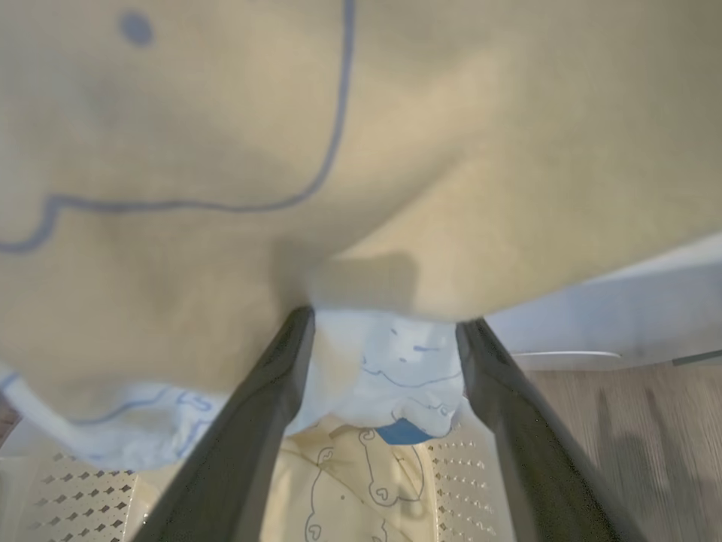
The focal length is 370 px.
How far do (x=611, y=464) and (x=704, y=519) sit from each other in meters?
0.111

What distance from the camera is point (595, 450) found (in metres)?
0.349

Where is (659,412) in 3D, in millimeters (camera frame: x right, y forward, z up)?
(318, 364, -152)

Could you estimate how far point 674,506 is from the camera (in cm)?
33.1

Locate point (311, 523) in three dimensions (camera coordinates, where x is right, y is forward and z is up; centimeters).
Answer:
(-2.8, 21.3, -14.4)

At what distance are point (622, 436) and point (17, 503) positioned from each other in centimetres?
49.1

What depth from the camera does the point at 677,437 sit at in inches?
14.02

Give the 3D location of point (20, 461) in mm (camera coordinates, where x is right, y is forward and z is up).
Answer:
(-208, 230, -116)

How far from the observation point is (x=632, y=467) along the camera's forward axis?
342mm

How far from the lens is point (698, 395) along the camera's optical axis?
0.376 meters

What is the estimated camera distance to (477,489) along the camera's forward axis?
0.195 metres

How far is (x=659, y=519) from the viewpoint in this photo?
0.325 m

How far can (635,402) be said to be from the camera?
0.366 metres

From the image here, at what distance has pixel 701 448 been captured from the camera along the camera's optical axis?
355mm
